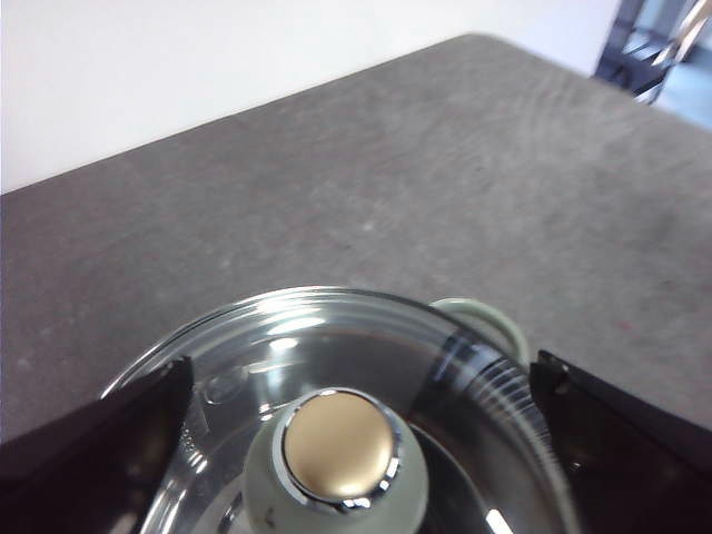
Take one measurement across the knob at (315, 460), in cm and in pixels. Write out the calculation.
Actual span ~ 6.9 cm
Edge pixels: (246, 460), (424, 460)
Span in pixels = 424 - 246 = 178 px
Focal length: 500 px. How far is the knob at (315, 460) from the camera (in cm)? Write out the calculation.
Distance from the camera = focal length * actual span / span in pixels = 500 * 6.9 / 178 = 19.4 cm
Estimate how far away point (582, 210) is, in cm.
58.5
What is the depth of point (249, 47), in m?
0.64
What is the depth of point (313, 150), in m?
0.64
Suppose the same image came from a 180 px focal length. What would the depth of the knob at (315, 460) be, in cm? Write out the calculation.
Distance from the camera = focal length * actual span / span in pixels = 180 * 6.9 / 178 = 7.0 cm
